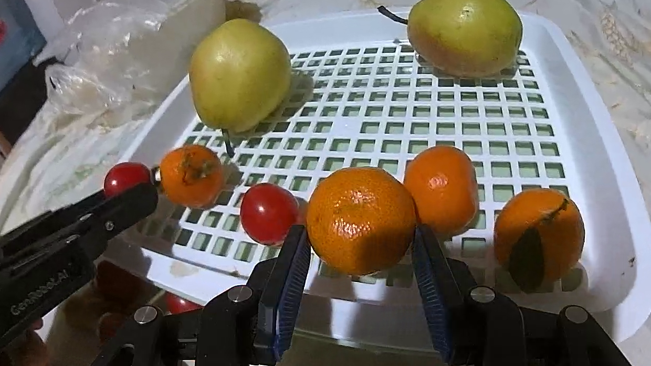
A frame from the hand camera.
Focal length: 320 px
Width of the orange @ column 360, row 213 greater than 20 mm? yes
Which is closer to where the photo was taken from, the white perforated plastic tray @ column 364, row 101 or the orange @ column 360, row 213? orange
